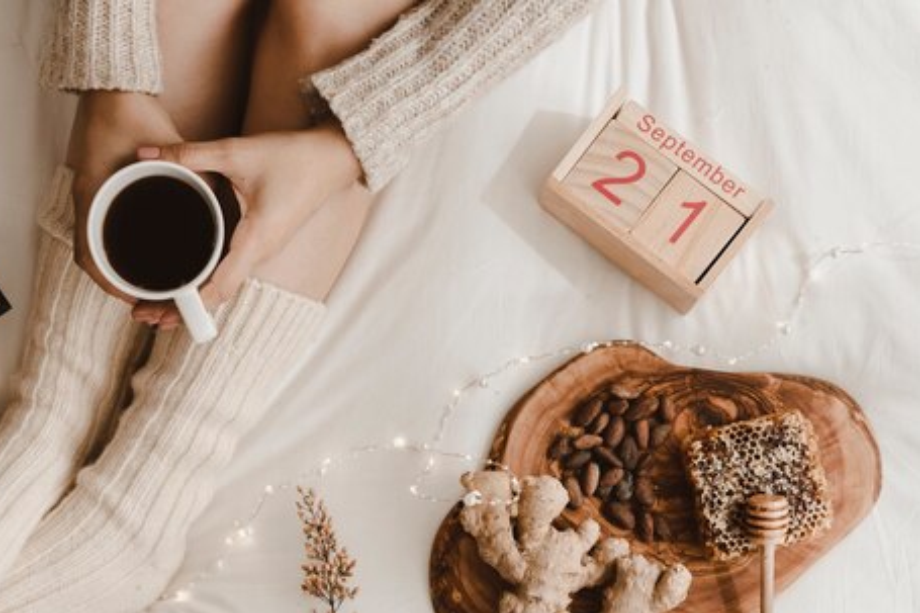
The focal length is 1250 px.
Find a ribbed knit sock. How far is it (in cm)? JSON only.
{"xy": [19, 448], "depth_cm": 80.7}
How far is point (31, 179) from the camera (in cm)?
87.1
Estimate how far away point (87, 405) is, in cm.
83.3
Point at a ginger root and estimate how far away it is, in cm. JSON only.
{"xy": [557, 583], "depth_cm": 76.3}
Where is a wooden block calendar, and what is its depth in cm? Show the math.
Pixel: (654, 203)
Endpoints: (573, 146), (730, 257)
Span in pixels = √((730 - 573)² + (257 - 146)²) = 192 px
Real span ≈ 12.3 cm
Distance = focal length × real span / span in pixels = 1250 × 12.3 / 192 = 80.1 cm
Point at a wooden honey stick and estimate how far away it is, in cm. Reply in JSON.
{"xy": [769, 539], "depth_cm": 75.2}
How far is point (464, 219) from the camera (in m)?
0.84
